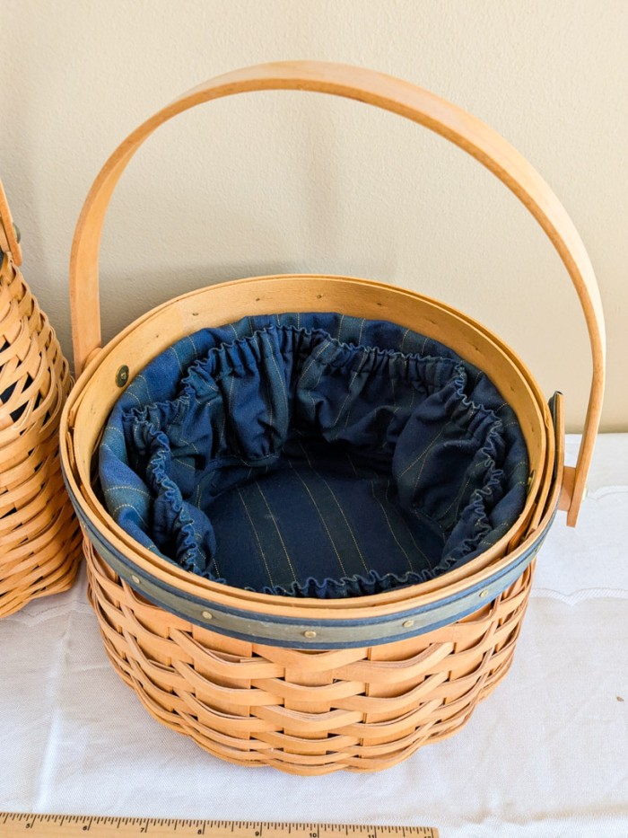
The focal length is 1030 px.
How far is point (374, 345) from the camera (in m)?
0.579
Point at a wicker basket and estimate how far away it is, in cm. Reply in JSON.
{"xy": [320, 645], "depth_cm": 39.8}
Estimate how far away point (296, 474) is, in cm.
59.5
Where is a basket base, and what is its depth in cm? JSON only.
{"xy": [307, 684], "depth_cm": 41.6}
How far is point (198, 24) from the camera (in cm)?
49.1
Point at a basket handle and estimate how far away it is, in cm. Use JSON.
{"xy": [396, 104], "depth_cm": 38.9}
